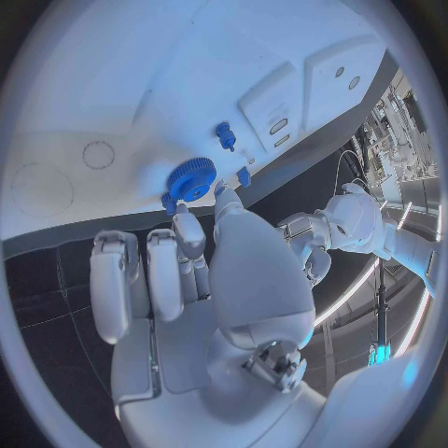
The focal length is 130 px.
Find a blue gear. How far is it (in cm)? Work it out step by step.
Position in the image: (191, 179)
Endpoints: (169, 191), (215, 168)
Span in pixels = sqrt((215 - 169)^2 + (191 - 168)^2) = 51 px
Real span: about 5.6 cm
Distance = focal length * real span / span in pixels = 130 * 5.6 / 51 = 14.3 cm
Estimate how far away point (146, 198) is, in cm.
14.0
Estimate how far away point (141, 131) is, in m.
0.07
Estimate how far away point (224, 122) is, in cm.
9.9
